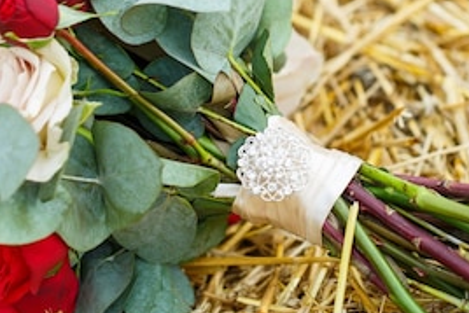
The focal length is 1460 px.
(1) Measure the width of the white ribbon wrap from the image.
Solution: 4.7 cm
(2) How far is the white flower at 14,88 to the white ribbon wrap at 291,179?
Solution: 14.2 cm
